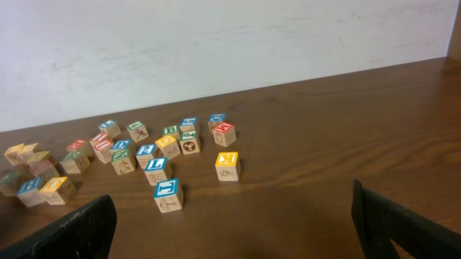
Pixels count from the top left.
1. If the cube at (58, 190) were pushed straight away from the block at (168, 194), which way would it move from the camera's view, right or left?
Left
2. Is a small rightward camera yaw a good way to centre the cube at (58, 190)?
No
